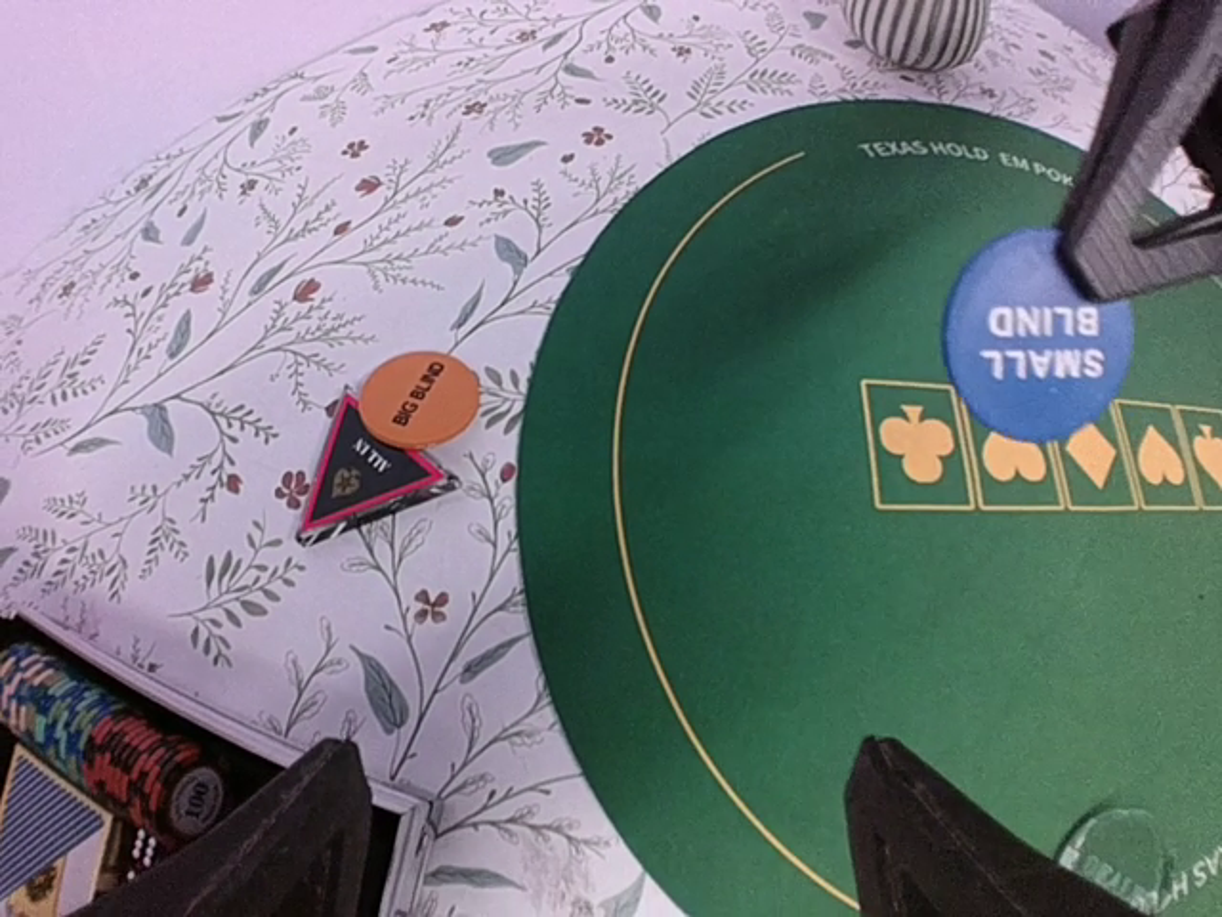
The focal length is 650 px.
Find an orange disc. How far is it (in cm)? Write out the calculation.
Location: (422, 396)
Endpoints: (359, 400), (478, 400)
Span in pixels = 478 − 359 = 119 px
Real span ≈ 4.8 cm
Depth = focal length × real span / span in pixels = 650 × 4.8 / 119 = 26.2 cm
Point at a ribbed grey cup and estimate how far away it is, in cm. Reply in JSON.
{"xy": [909, 33], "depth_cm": 32.0}
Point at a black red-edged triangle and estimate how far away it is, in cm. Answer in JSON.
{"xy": [367, 478], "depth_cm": 23.4}
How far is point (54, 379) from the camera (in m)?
0.280
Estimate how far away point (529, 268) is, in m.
0.285
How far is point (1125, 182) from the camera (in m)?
0.099
